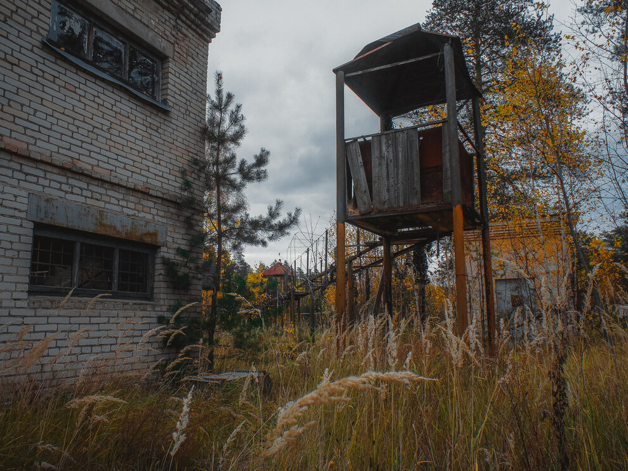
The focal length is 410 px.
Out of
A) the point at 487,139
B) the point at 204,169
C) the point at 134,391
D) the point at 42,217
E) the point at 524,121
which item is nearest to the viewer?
the point at 134,391

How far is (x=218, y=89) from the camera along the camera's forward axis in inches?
306

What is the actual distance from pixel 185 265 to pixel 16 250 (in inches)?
98.6

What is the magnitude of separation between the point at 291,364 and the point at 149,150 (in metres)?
4.27

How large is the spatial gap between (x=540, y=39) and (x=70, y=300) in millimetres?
13588

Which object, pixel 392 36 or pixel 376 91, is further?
pixel 376 91

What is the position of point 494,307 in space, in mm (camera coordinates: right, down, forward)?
(3275, 1308, 7403)

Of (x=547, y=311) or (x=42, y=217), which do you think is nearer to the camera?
(x=547, y=311)

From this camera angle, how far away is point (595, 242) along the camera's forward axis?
12565mm

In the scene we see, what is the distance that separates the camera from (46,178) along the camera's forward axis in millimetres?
5152

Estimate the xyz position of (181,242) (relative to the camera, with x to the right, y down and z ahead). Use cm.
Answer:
(-223, 11, 697)

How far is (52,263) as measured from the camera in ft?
17.3

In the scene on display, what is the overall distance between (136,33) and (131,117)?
1365 millimetres

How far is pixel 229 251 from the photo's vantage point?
800 cm

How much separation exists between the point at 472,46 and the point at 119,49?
12135mm

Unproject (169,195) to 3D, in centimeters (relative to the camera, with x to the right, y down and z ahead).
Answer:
(-238, -65, 678)

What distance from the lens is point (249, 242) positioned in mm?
7888

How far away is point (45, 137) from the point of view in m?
5.20

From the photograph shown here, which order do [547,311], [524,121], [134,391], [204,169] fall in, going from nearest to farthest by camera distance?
[547,311] < [134,391] < [204,169] < [524,121]

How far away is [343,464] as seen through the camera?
91.2 inches

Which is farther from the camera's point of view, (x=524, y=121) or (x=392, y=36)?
(x=524, y=121)

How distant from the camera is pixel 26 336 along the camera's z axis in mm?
4729

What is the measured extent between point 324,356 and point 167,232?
353 centimetres
